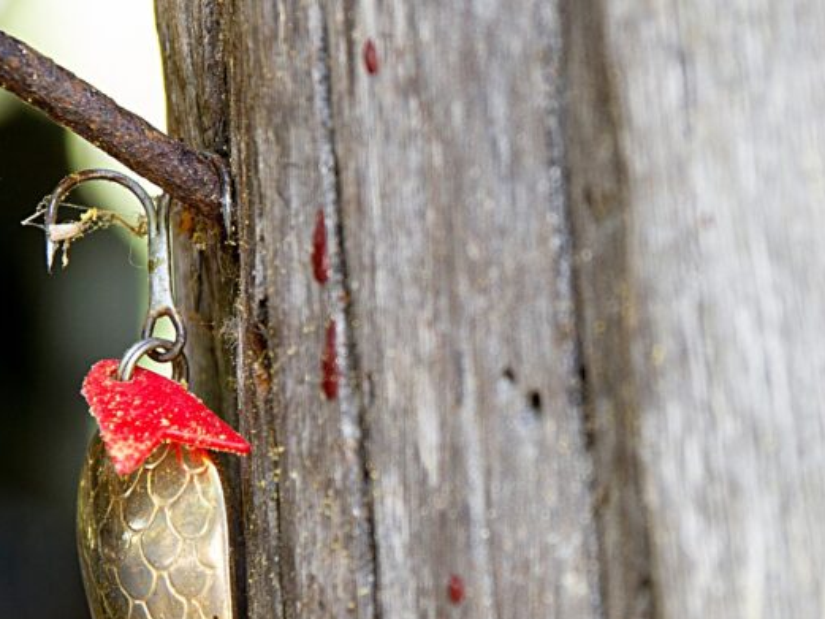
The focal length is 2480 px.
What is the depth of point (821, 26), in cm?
18.3
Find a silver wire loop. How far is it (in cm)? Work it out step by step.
Position in the image: (154, 269)
Edge pixels: (92, 170), (186, 382)
Span in pixels = √((186 - 92)² + (382 - 170)²) = 232 px
True span ≈ 2.2 cm
Depth = focal length × true span / span in pixels = 2480 × 2.2 / 232 = 23.5 cm
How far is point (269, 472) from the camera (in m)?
0.220
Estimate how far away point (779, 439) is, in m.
0.184
